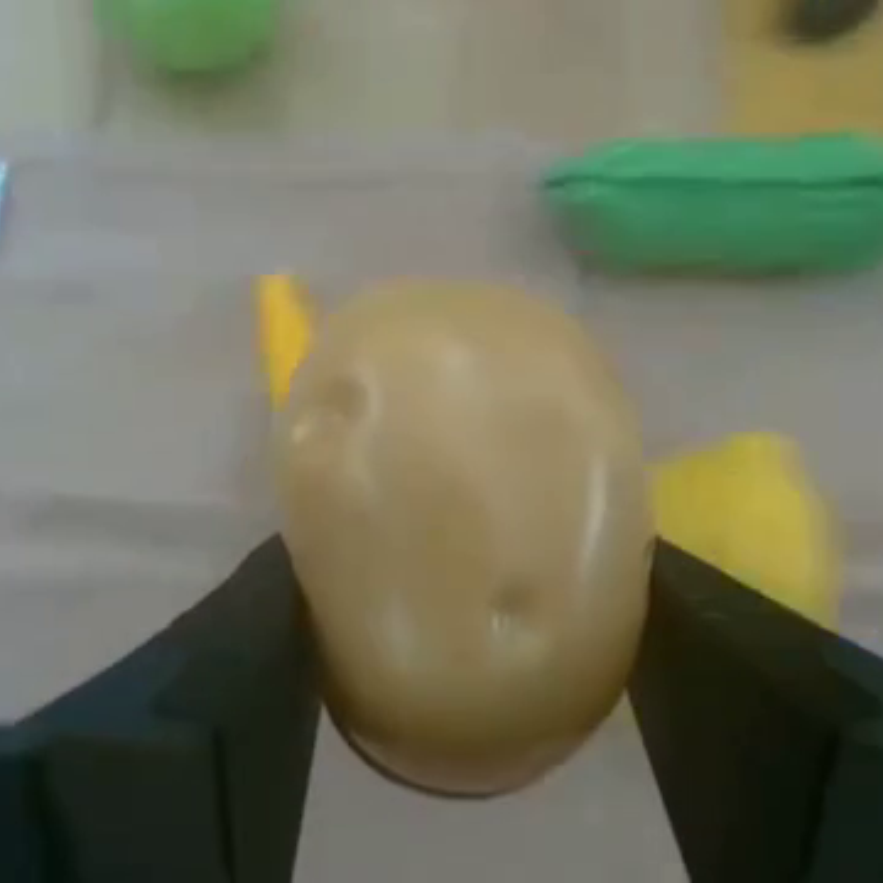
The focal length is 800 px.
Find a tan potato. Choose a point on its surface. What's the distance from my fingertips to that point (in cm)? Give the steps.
Where the fingertips would meet: at (478, 574), depth ~ 10.9 cm
Tan potato: at (459, 437), depth ~ 8.2 cm
Forward = object depth - fingertip depth = 8.2 - 10.9 = -2.7 cm
Right of the fingertips ~ -0.5 cm
Down from the fingertips ~ -1.9 cm
Straight-line distance = sqrt(forward**2 + right**2 + down**2) = sqrt((-2.7)**2 + (-0.5)**2 + (-1.9)**2) = 3.3 cm
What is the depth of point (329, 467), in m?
0.084
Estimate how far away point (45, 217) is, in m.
0.205
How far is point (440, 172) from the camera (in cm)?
21.0
